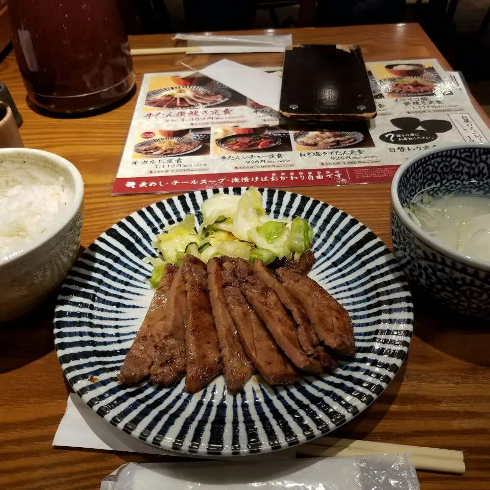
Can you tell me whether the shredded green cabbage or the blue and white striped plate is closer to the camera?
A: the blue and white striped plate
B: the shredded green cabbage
A: the blue and white striped plate
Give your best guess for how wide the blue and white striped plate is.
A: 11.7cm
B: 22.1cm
B: 22.1cm
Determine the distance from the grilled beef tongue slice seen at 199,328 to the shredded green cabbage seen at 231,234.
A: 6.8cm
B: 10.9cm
B: 10.9cm
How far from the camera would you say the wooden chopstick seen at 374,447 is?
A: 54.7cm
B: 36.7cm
B: 36.7cm
